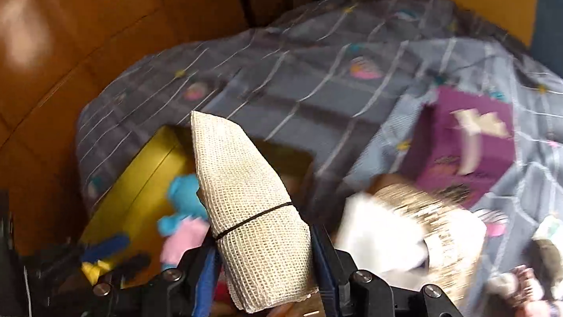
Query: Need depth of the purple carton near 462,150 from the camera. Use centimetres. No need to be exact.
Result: About 15 cm from the camera.
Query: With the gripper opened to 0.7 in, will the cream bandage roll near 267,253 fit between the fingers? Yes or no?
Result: no
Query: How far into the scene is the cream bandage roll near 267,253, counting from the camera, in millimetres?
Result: 93 mm, roughly.
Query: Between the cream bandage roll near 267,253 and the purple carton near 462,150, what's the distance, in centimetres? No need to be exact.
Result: Best guess: 18 cm.
